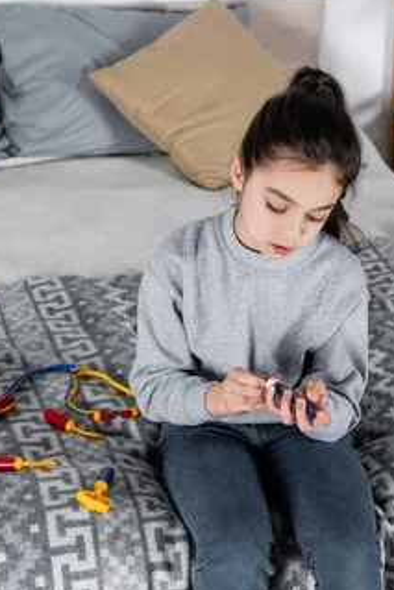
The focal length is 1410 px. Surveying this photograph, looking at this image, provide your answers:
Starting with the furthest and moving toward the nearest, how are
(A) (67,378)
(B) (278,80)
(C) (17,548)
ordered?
1. (B) (278,80)
2. (A) (67,378)
3. (C) (17,548)

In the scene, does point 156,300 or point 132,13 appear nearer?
point 156,300

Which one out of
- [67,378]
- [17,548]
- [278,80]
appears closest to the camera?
[17,548]

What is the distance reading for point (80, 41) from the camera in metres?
3.27

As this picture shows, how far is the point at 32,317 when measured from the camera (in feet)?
7.96

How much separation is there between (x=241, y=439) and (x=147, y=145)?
1409 mm

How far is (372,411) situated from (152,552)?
0.48 metres

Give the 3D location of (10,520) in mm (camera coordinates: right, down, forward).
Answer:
(-243, 293, 1822)

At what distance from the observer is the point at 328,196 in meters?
1.84

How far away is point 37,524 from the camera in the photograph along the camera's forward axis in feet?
5.97

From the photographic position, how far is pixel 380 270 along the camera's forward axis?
259cm

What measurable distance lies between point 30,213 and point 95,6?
0.74 m

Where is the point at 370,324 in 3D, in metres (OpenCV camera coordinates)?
(0.29, 0.05, 2.38)

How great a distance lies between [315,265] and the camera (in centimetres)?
197

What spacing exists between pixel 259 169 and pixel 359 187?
1.19 m

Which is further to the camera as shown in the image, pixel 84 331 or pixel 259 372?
pixel 84 331

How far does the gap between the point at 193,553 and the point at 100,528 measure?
0.13 meters

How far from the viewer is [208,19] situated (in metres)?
3.25

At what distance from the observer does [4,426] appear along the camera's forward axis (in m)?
2.07

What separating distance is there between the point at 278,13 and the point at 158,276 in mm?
1742

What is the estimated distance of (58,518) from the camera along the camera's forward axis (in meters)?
1.83

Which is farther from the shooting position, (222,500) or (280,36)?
(280,36)

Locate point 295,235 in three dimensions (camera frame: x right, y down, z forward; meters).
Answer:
(0.13, -0.08, 1.86)
